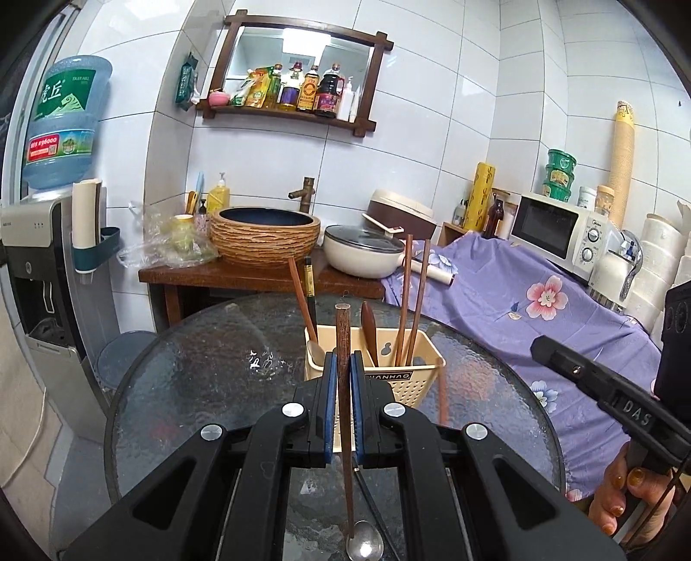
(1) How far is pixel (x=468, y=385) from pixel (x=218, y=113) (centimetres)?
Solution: About 127.6 centimetres apart.
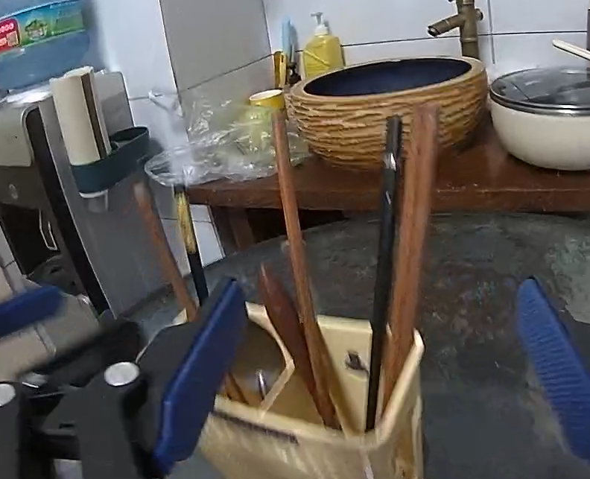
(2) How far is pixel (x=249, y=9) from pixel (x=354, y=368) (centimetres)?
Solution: About 106.8 centimetres apart.
